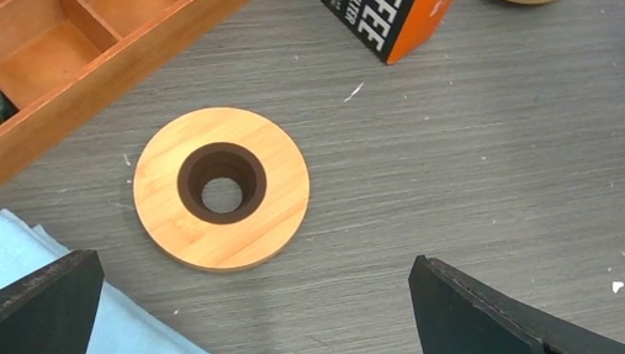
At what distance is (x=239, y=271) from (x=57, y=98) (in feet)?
0.561

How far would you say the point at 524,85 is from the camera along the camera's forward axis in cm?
46.8

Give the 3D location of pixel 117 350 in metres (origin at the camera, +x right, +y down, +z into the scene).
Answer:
(-0.108, 0.096, 0.281)

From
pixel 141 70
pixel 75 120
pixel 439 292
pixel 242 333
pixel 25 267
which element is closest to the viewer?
pixel 439 292

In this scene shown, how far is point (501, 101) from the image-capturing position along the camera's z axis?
1.501 feet

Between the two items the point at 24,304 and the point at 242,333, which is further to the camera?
the point at 242,333

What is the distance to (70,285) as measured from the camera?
122 mm

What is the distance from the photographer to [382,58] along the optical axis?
1.484 feet

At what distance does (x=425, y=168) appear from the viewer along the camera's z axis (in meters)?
0.420

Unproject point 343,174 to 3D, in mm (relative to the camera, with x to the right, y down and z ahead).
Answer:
(22, -1, 407)

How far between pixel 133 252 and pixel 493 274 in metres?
0.256

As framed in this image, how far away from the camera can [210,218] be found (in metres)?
0.349

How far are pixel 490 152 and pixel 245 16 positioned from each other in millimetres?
229

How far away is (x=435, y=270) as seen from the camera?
13.3 cm

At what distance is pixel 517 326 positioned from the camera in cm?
9.5

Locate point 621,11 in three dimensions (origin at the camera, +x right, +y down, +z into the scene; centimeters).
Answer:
(28.1, -15.0, 52.0)

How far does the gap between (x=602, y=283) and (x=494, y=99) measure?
16.3 cm

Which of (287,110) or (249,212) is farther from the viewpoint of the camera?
(287,110)

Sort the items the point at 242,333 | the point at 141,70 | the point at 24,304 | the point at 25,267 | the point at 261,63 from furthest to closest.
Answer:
the point at 261,63
the point at 141,70
the point at 242,333
the point at 25,267
the point at 24,304

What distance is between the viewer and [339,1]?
45.3cm

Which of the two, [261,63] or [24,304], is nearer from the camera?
[24,304]

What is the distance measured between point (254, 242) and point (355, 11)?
21.3cm

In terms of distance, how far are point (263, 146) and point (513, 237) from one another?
197 mm
